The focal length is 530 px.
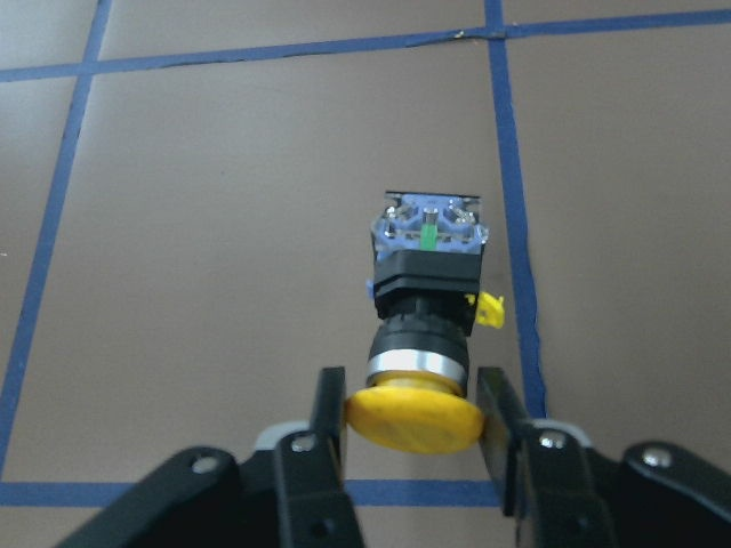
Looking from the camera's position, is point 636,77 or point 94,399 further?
point 636,77

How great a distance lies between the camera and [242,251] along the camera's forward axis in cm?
26.2

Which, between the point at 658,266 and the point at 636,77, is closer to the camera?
the point at 658,266

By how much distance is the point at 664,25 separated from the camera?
28.8 cm

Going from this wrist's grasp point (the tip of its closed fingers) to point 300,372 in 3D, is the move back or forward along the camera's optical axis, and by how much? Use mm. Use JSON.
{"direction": "forward", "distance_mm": 78}

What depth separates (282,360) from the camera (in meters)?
0.240

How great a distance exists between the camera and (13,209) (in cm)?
28.6

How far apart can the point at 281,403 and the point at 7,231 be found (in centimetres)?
17.9

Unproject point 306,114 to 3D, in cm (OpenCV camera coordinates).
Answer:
(-3.7, -8.5, 29.0)

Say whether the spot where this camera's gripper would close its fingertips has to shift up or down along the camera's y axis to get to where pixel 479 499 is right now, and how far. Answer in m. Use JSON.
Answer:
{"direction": "down", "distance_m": 0.051}

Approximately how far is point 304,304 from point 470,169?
10.6cm

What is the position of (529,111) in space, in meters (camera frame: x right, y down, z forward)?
(0.080, -0.083, 0.276)

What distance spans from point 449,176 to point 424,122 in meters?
0.035

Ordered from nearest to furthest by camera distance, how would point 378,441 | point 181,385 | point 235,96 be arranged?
1. point 378,441
2. point 181,385
3. point 235,96

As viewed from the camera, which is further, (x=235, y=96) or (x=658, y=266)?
(x=235, y=96)

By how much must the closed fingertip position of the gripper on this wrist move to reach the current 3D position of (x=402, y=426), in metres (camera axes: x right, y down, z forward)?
(-0.004, 0.001, -0.023)

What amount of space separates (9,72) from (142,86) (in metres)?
0.090

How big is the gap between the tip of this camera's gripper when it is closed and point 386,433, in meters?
0.022

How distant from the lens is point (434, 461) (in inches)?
8.56

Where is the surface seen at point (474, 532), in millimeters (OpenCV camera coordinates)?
(39, 101, 207)

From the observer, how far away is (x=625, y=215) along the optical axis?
249mm

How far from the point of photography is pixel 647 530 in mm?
98

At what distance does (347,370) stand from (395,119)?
135 mm

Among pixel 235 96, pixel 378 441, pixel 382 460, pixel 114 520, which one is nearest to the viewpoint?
pixel 114 520

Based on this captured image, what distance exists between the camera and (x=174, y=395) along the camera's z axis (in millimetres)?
239

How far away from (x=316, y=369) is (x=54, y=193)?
0.581ft

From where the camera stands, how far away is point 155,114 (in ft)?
0.985
